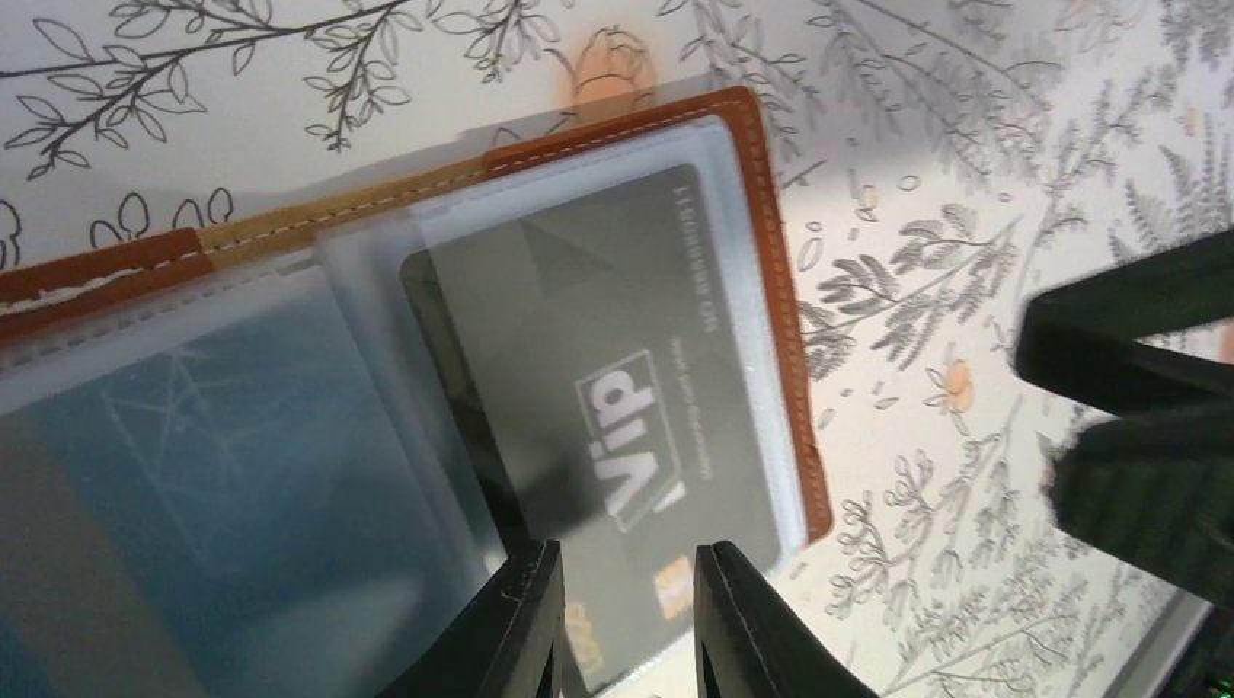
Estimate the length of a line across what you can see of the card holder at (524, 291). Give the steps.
Actual span ≈ 12.6 cm
Edge pixels: (74, 533), (802, 355)
Span in the image = sqrt((802 - 74)^2 + (533 - 355)^2) = 749 px
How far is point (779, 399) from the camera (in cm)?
13.2
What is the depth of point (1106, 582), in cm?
27.0
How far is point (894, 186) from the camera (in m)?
0.155
